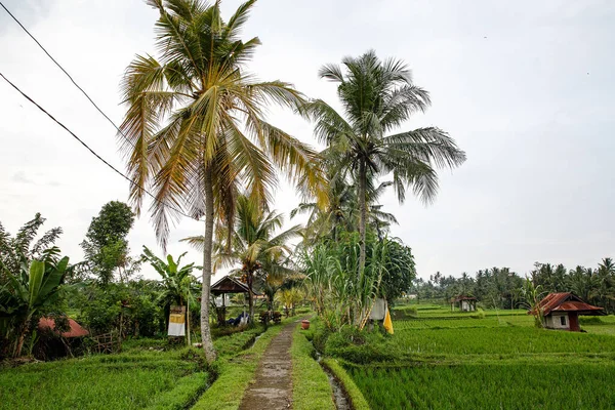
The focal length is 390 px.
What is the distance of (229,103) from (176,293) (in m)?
6.31

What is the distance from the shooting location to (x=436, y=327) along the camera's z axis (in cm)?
2172

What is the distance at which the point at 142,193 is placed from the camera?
24.2 feet

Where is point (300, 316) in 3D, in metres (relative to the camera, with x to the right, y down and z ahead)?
(-0.69, 11.46, 39.88)

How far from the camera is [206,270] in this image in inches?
316

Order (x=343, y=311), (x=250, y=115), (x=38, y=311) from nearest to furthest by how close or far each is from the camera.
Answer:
(x=250, y=115), (x=38, y=311), (x=343, y=311)

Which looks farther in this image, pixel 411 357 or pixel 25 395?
pixel 411 357

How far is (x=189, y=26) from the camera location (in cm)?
777

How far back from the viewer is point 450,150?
36.2 ft

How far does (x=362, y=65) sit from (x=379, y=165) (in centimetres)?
313

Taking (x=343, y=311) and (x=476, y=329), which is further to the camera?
(x=476, y=329)

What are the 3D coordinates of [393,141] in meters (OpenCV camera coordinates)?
(2.54, -1.87, 11.51)

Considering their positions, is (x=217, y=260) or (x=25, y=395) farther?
(x=217, y=260)

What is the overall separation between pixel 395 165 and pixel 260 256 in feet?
30.2

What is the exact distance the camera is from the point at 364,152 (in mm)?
11680

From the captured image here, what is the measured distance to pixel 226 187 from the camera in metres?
8.79

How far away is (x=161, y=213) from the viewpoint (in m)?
7.73

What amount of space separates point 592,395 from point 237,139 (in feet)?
23.9

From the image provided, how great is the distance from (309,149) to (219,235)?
3764 millimetres

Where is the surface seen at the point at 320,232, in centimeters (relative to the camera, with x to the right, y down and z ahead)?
(64, 135, 1920)

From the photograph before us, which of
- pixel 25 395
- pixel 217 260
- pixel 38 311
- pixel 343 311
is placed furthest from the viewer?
pixel 217 260

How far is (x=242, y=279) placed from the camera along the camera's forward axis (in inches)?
761

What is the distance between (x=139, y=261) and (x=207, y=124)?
8052mm
